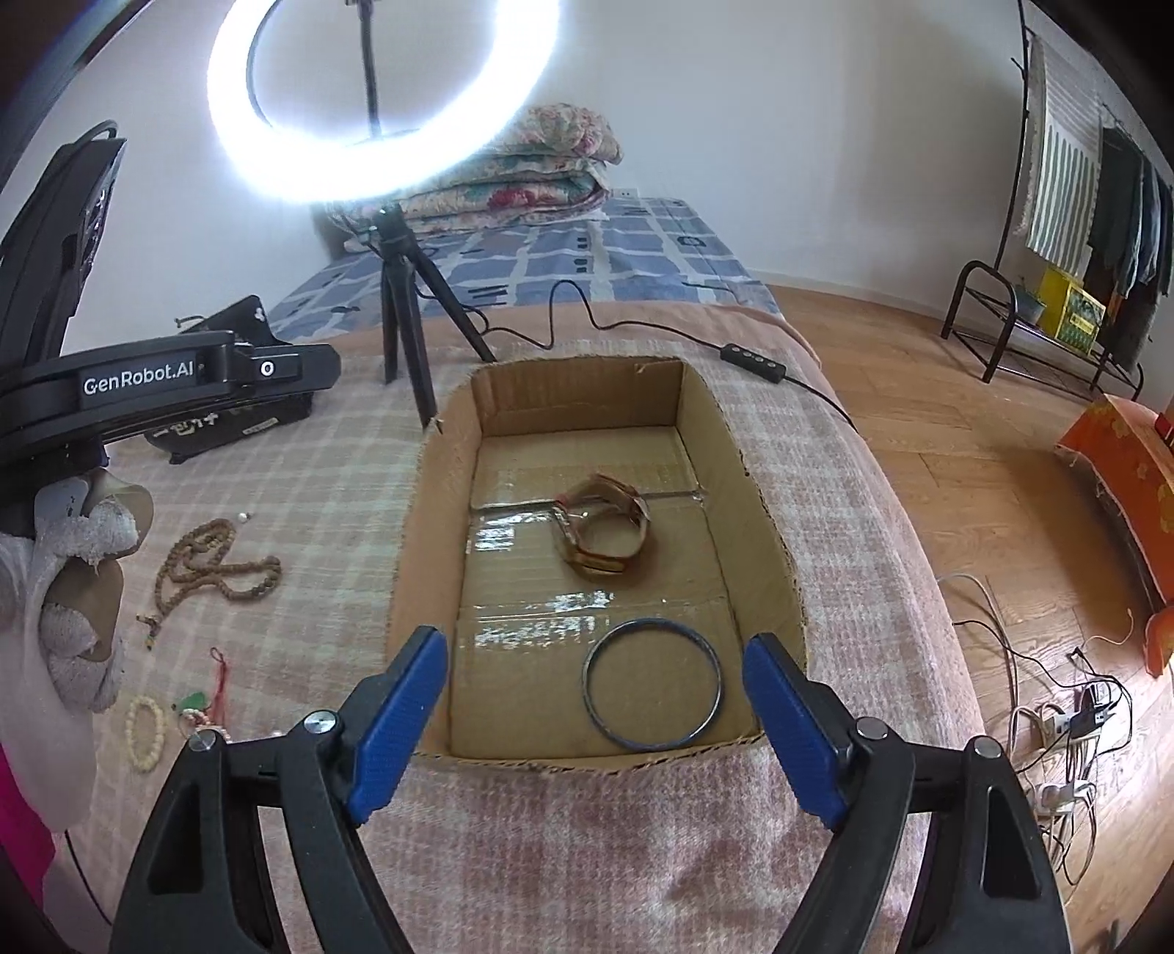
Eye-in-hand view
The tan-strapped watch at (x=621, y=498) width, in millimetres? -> About 60 mm.
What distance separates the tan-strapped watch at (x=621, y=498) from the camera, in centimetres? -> About 28.0 cm.
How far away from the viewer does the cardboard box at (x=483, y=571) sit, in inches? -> About 10.4 in.
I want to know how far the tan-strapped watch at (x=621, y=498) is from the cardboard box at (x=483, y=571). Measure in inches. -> About 3.8 in.
